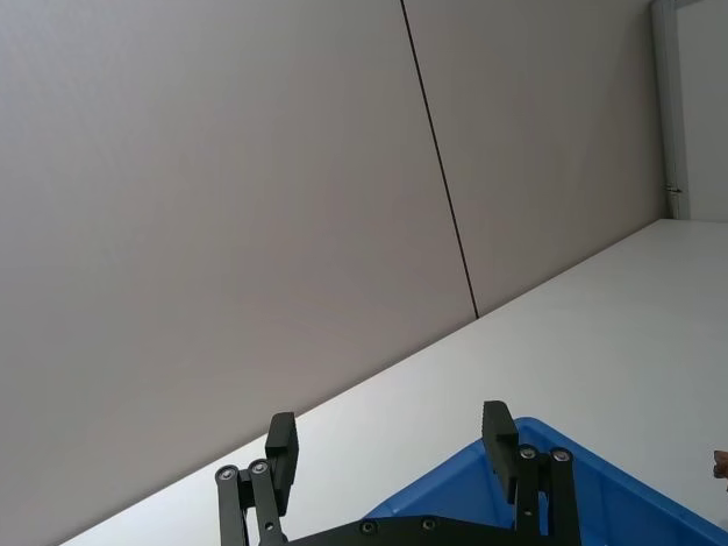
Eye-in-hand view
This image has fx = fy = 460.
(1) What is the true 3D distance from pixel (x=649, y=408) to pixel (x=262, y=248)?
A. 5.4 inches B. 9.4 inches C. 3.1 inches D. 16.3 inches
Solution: D. 16.3 inches
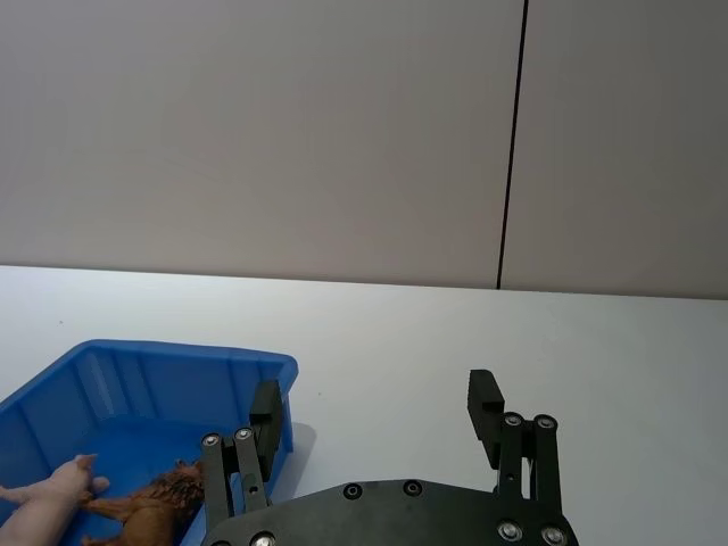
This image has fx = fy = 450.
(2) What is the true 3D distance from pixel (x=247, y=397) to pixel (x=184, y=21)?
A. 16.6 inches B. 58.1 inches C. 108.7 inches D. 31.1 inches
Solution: A. 16.6 inches
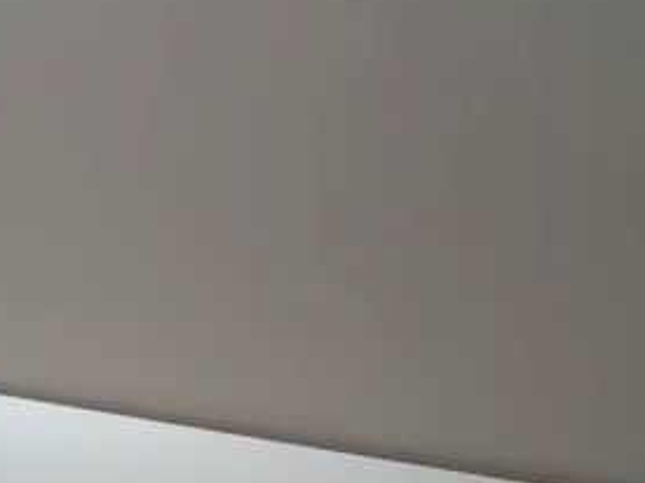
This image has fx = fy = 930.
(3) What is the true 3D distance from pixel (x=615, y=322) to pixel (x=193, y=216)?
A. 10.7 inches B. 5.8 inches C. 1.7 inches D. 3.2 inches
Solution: A. 10.7 inches
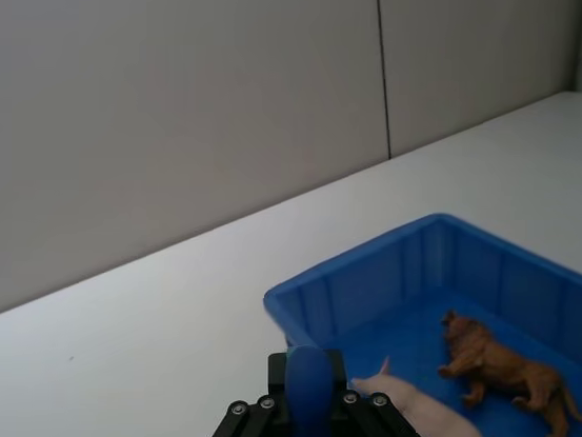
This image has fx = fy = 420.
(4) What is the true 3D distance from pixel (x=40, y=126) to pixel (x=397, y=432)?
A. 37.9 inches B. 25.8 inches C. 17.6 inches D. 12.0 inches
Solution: C. 17.6 inches
